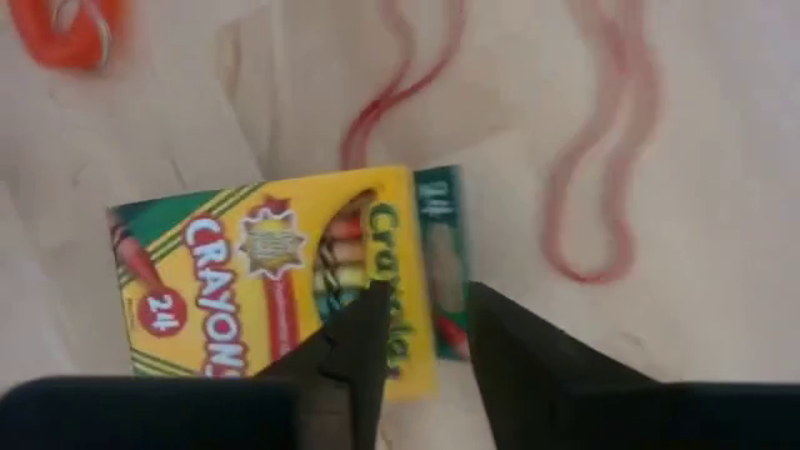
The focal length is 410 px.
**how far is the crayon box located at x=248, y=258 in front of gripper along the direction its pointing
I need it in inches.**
about 0.5 inches

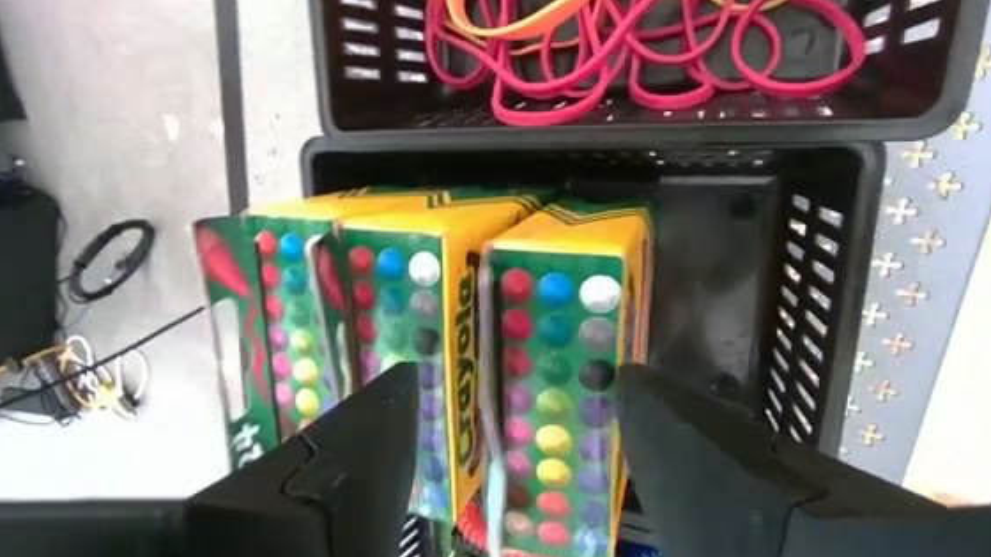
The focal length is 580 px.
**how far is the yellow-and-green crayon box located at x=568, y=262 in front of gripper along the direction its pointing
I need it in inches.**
about 0.3 inches

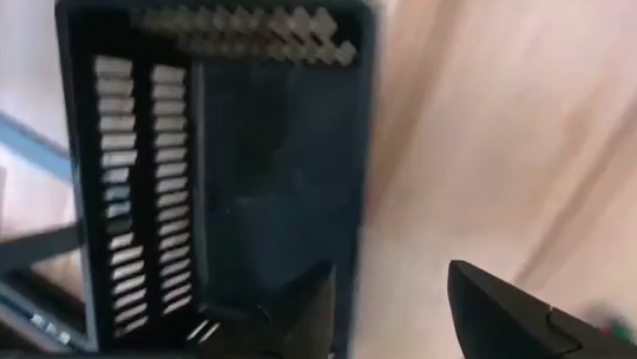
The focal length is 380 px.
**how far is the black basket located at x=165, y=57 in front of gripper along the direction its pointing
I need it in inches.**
about 2.8 inches

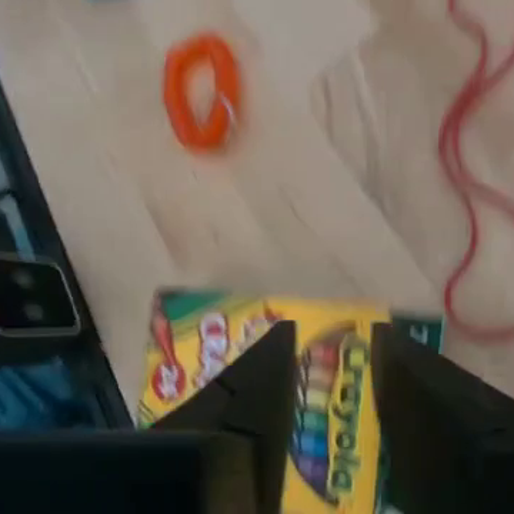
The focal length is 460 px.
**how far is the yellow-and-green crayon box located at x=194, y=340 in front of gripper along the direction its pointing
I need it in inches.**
about 1.6 inches

